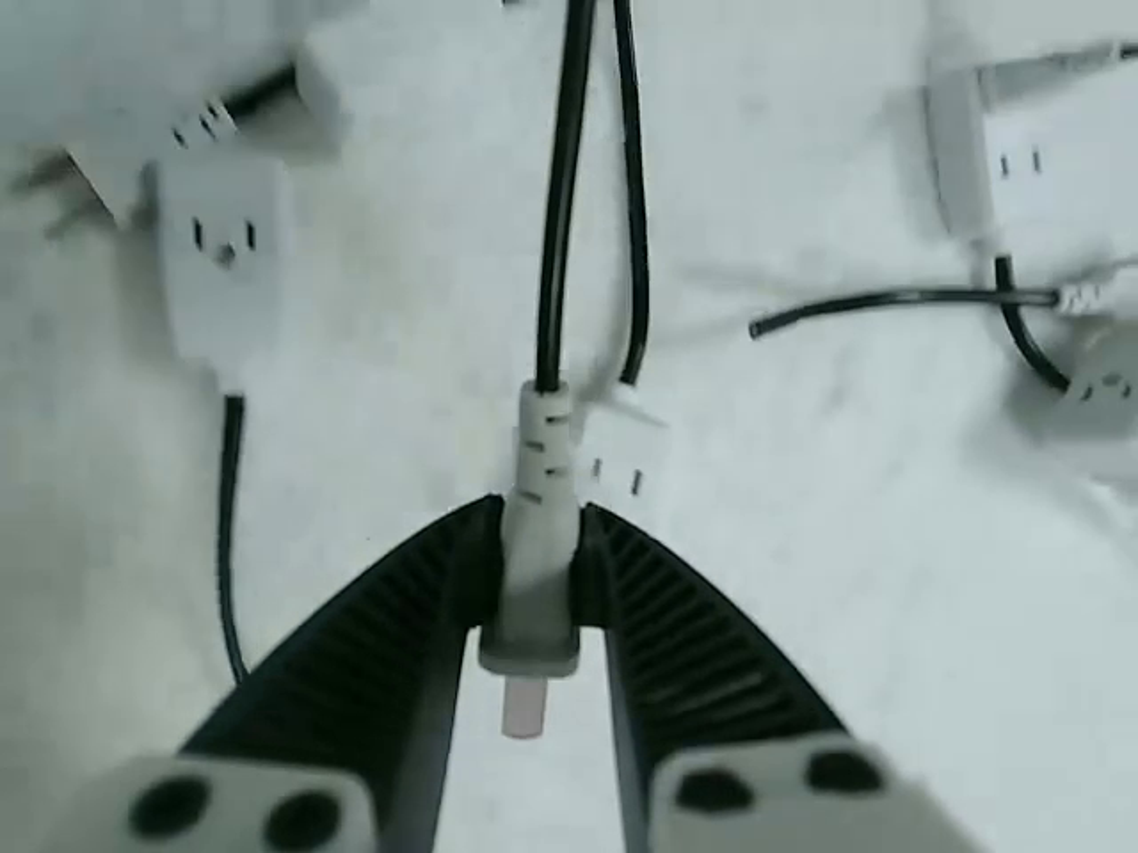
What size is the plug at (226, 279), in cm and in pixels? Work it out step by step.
Real size ~ 6.6 cm
Edge pixels: (223, 148), (230, 389)
Size in the image = sqrt((230 - 223)**2 + (389 - 148)**2) = 241 px
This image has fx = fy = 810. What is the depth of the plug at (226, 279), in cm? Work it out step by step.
Distance from the camera = focal length * real size / size in the image = 810 * 6.6 / 241 = 22.2 cm
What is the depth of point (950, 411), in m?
0.27
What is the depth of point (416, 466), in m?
0.23
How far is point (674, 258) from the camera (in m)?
0.25
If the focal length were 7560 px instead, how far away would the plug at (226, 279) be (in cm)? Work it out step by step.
Distance from the camera = focal length * real size / size in the image = 7560 * 6.6 / 241 = 207.0 cm
